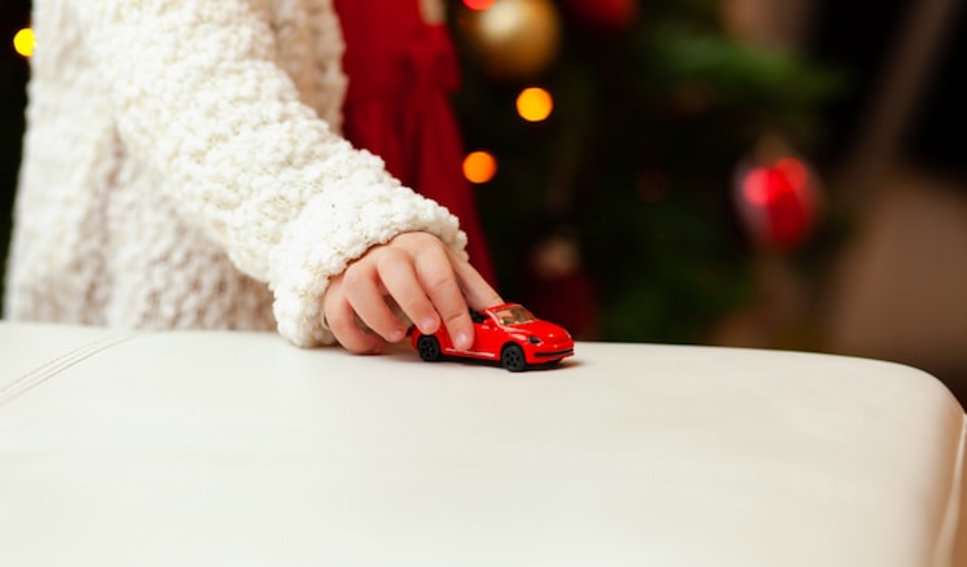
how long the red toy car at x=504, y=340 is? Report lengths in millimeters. Approx. 61 millimeters.
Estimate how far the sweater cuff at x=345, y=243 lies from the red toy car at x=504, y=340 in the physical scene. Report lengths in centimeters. Approx. 7.7 centimeters.
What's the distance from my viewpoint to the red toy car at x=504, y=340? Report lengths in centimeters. Approx. 69.4 centimeters.
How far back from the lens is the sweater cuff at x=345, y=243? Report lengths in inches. Approx. 28.4 inches.
